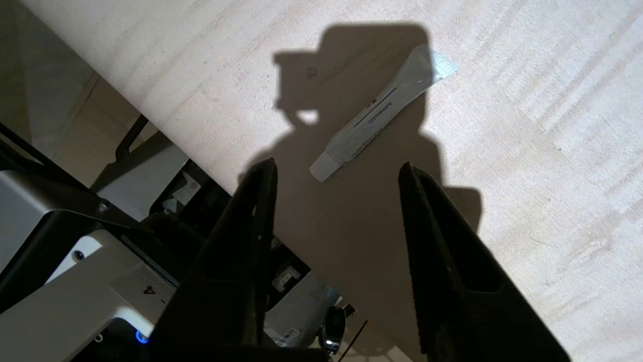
How far off is the pale wood table at pixel (569,150) from the spot at pixel (99,142)? In centimetres, please. Roughly is fine. Say it as you would aloud.
one hundred ten centimetres

How far off is the spot at pixel (626,215) from the spot at pixel (365,14)? In centimetres, please. Roughly is fine. Say it as you would aloud.
fifteen centimetres

How far off is the spot at pixel (127,266) from the spot at pixel (26,247)? In centimetres, please. Roughly is fine. Say it as you would aloud.
nine centimetres

How far off is the spot at pixel (570,242) from the spot at pixel (445,78)? In centimetres, please. Roughly is fine. Say it as you would aloud.
ten centimetres

Tell me how far into the scene the spot at pixel (570,242) sits, measured from the camera. In centimetres, please. Roughly is fine. Say it as you would aloud.
seventeen centimetres

What's the depth of the pale wood table at pixel (569,150) in this frame? In centimetres, please. Roughly is fine. Say it as you would aloud.
sixteen centimetres

how far away is the spot at pixel (365,14) from the camera in this shot
In centimetres, please. Roughly is fine. Say it as you would aloud.
sixteen centimetres

